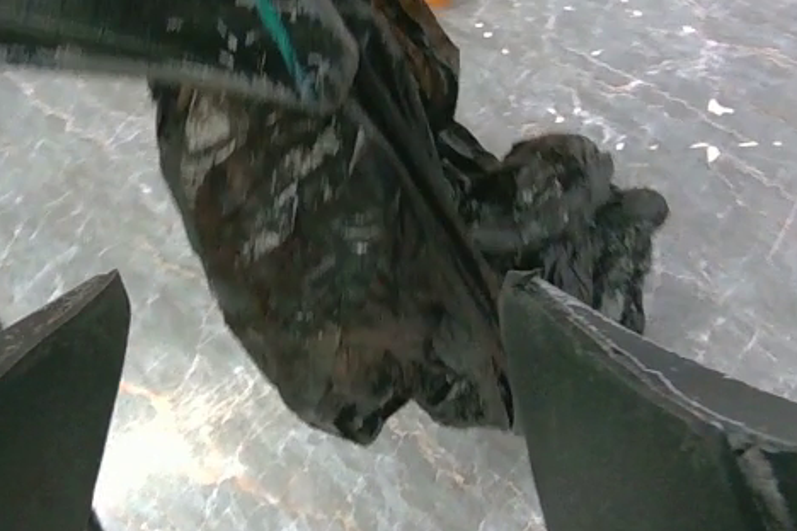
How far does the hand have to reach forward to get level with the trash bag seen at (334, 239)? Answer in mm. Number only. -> 6
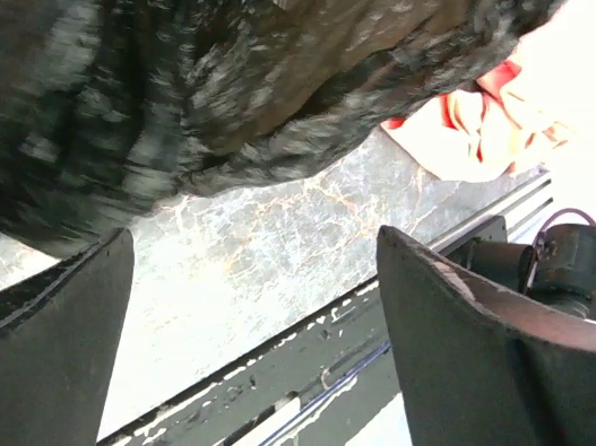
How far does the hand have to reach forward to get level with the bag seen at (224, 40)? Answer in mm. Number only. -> 67
